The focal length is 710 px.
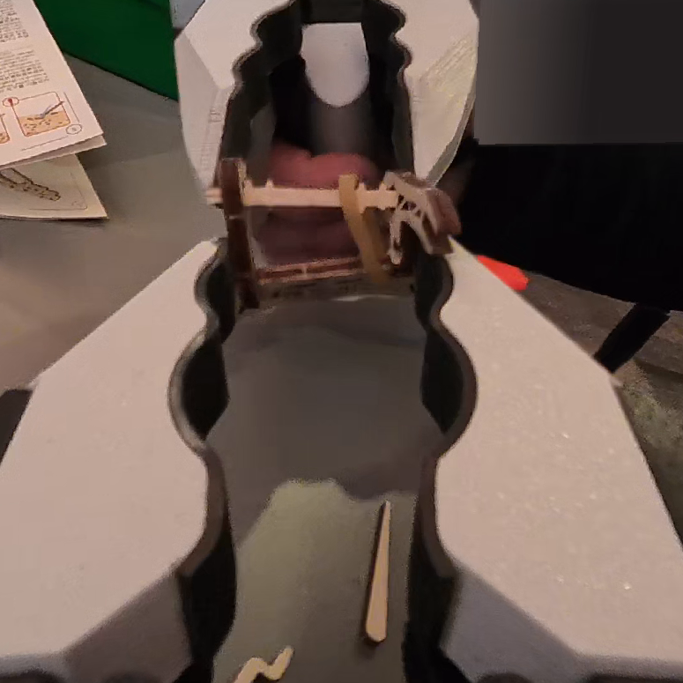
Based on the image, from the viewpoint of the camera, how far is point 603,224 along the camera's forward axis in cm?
32.7

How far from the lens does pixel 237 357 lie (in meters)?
0.281

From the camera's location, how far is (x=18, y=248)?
0.891 ft

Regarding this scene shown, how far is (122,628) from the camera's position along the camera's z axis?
6.6cm

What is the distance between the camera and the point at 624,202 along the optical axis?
1.048ft

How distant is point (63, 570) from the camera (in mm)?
70

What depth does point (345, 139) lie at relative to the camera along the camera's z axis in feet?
0.760

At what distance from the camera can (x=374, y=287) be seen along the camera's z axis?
144mm

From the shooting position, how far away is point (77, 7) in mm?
387
